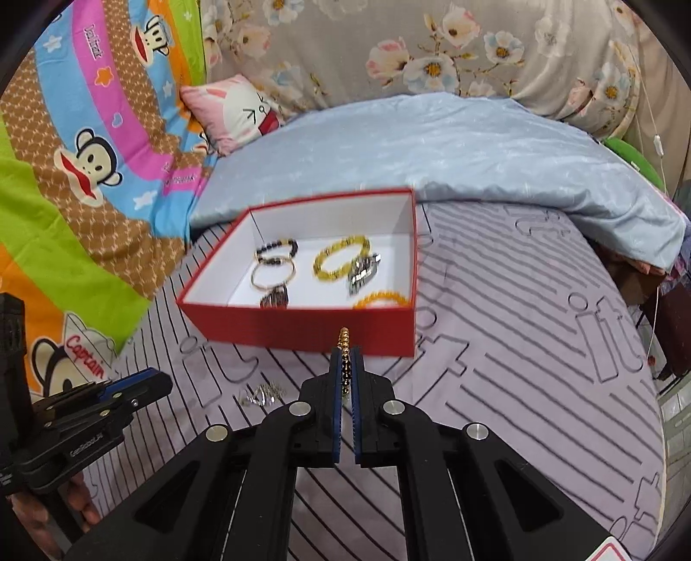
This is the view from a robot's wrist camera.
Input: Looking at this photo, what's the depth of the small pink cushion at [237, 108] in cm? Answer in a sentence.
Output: The depth of the small pink cushion at [237, 108] is 76.7 centimetres.
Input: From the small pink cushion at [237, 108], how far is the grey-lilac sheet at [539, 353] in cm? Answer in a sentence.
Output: From the small pink cushion at [237, 108] to the grey-lilac sheet at [539, 353] it is 110.1 centimetres.
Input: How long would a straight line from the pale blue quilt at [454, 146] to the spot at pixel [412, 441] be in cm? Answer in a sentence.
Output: The 3D distance between the pale blue quilt at [454, 146] and the spot at pixel [412, 441] comes to 57.1 centimetres.
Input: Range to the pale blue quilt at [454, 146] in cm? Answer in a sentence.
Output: The picture puts the pale blue quilt at [454, 146] at a depth of 47.0 centimetres.
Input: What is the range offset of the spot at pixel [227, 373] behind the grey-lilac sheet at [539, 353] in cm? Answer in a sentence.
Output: Taking the grey-lilac sheet at [539, 353] as the reference, the spot at pixel [227, 373] is farther away by 5.8 centimetres.
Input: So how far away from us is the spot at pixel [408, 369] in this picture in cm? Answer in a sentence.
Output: Looking through the camera, the spot at pixel [408, 369] is about 21.3 centimetres away.
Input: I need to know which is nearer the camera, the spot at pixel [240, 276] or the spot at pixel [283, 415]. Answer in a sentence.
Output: In this photo, of the spot at pixel [240, 276] and the spot at pixel [283, 415], the one closer to the camera is the spot at pixel [283, 415].
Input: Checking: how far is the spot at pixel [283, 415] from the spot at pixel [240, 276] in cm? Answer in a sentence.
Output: The spot at pixel [283, 415] and the spot at pixel [240, 276] sit about 30.1 centimetres from each other.
